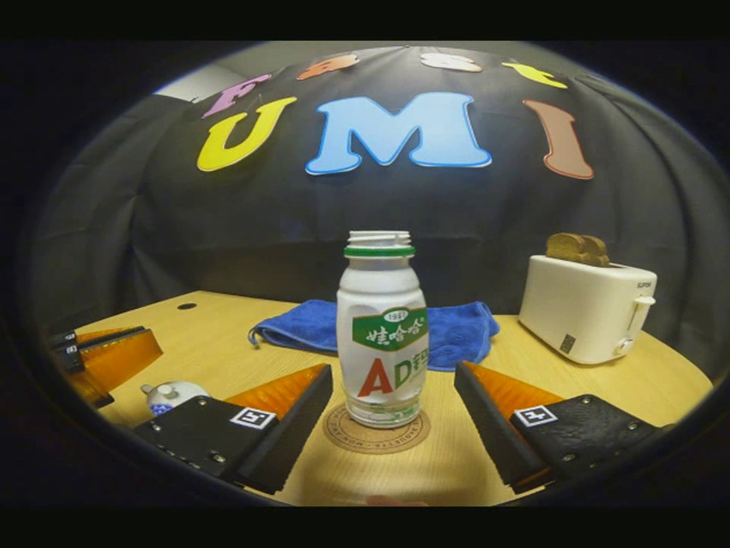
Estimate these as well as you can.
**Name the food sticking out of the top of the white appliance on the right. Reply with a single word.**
Bread

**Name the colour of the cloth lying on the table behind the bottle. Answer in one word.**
Blue

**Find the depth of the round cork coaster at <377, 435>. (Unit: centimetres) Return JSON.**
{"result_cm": 14.4}

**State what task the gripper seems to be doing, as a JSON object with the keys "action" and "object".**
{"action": "grasp", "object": "bottle"}

